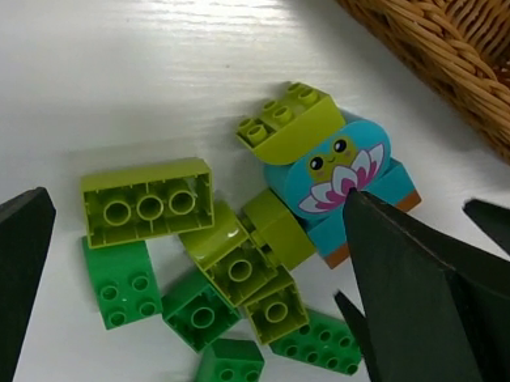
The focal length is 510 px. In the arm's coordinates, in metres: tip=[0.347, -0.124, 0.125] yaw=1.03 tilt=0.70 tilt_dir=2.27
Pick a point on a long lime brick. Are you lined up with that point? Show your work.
Long lime brick: pixel (147, 202)
Going straight down, the gripper lands at: (143, 124)
Error right in the picture ≈ 0.000 m
Error up in the picture ≈ -0.039 m
Picture right, in the arm's axes = (cos(yaw), sin(yaw)) = (cos(1.03), sin(1.03)) = (0.515, 0.857)
Picture up, in the arm's axes = (-sin(yaw), cos(yaw)) = (-0.857, 0.515)
Move = error right × picture right + error up × picture up = 0.000 × (0.515, 0.857) + (-0.039) × (-0.857, 0.515) = (0.033, -0.020) m
New position = tip + move = (0.347, -0.124) + (0.033, -0.020) = (0.380, -0.144) m
Length of the move = √(0.033² + (-0.020)²) = 0.039 m
Lined up (within 0.02 m)? 0.039 ≥ 0.02, so no
